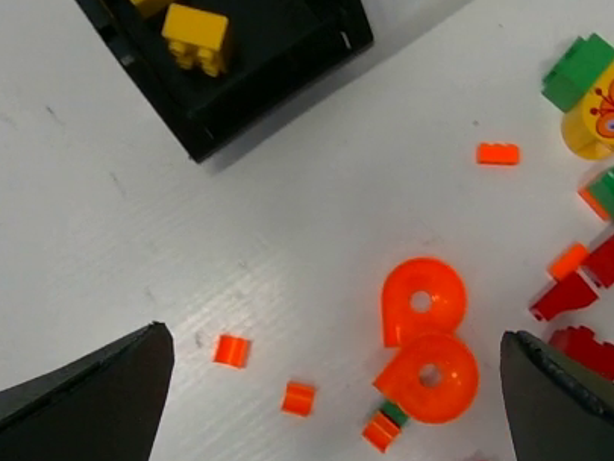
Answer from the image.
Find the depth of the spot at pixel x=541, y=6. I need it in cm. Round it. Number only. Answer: 36
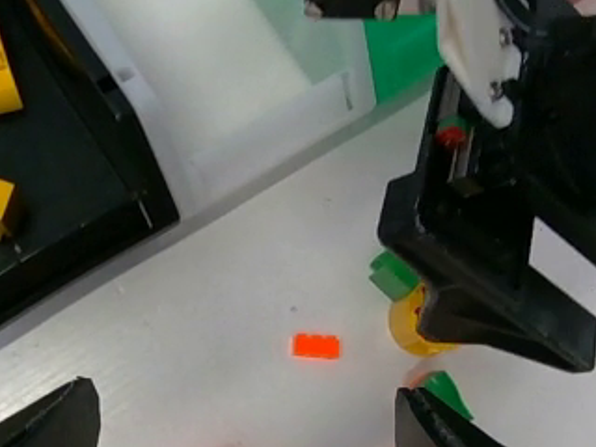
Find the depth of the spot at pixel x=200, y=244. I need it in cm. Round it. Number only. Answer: 39
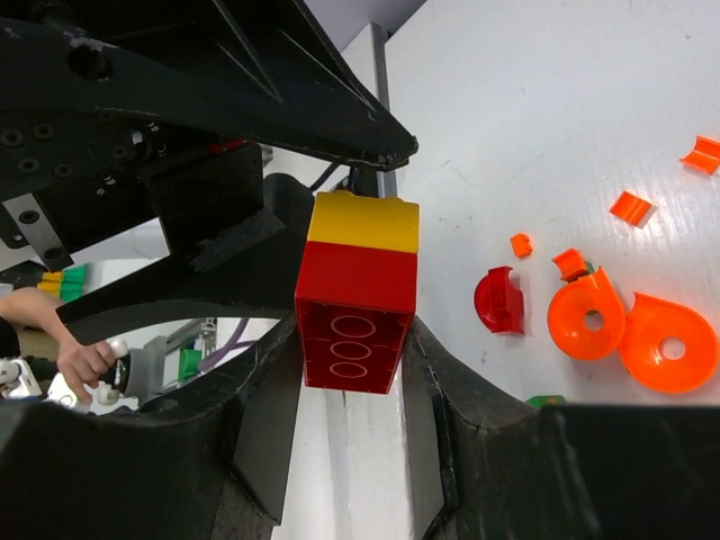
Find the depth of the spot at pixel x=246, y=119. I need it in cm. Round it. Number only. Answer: 11
